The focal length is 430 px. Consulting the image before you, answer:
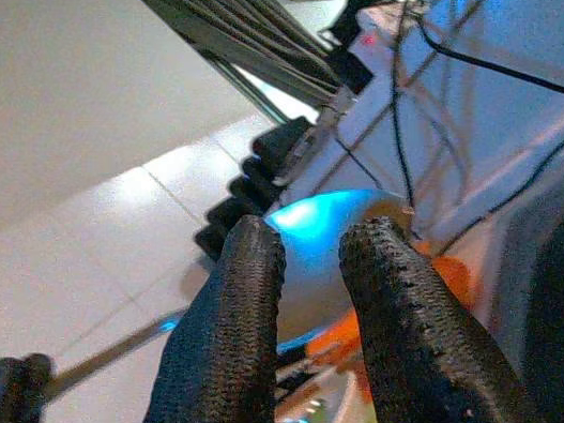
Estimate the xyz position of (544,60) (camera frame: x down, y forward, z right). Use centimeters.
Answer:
(-16.0, 43.8, 27.8)

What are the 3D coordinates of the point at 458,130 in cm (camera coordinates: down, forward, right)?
(-10.2, 52.3, 22.1)

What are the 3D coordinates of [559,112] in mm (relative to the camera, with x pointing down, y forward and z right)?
(-109, 459, 307)

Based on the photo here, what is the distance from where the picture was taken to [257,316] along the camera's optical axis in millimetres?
67

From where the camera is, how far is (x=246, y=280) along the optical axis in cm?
7.3

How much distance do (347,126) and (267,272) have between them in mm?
524

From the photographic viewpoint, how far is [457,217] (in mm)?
564

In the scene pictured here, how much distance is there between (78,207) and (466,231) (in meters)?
0.77

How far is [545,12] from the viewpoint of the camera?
416 mm

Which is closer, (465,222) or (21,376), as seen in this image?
(21,376)

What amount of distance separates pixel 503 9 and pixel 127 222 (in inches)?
31.88

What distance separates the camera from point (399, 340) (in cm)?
6.8

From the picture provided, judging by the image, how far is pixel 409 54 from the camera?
1.616ft

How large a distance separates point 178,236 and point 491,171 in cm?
69.2

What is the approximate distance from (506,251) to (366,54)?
32.0cm

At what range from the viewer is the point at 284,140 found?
2.542 ft

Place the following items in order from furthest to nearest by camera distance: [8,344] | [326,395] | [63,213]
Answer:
[63,213] > [8,344] > [326,395]

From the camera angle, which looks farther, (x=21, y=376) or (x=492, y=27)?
(x=492, y=27)

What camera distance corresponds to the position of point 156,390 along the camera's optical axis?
0.06m

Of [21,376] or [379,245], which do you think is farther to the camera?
[21,376]

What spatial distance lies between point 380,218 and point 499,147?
19.10 inches

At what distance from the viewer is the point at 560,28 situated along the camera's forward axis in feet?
1.37

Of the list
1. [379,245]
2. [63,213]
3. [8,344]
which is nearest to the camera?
[379,245]
